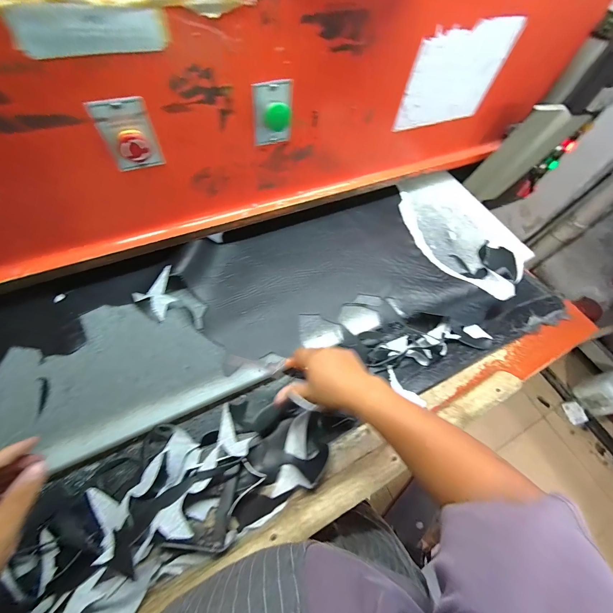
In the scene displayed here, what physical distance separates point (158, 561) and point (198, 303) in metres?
0.371

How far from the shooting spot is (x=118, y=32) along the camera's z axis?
30.0 centimetres

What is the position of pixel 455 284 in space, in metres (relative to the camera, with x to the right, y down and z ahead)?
(0.326, -0.049, 0.605)

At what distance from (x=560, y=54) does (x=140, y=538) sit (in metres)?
1.188

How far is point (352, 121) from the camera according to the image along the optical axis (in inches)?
20.58

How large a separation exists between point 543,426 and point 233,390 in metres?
2.028

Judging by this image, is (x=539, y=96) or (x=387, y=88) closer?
(x=387, y=88)

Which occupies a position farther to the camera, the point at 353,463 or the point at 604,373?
the point at 604,373

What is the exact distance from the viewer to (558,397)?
1659 mm

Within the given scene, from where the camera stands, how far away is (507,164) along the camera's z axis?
761 millimetres

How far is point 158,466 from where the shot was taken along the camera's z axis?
0.396 metres

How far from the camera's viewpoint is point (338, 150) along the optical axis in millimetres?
560

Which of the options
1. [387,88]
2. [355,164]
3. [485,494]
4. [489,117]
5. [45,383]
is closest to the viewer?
[485,494]

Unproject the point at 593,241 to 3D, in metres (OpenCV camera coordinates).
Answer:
(1.665, -0.380, 1.600)

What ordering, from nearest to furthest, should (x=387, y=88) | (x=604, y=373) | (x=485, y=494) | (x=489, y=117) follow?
1. (x=485, y=494)
2. (x=387, y=88)
3. (x=489, y=117)
4. (x=604, y=373)

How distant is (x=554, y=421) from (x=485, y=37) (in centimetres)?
197.6

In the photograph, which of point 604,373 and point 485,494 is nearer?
point 485,494

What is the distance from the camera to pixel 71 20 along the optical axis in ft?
0.893

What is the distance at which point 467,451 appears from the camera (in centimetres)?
30.5

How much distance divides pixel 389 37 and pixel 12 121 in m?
0.519

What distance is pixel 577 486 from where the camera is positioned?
4.901ft

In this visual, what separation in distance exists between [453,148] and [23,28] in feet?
2.641

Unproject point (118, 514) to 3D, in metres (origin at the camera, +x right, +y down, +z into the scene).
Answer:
(-0.254, 0.281, 0.374)
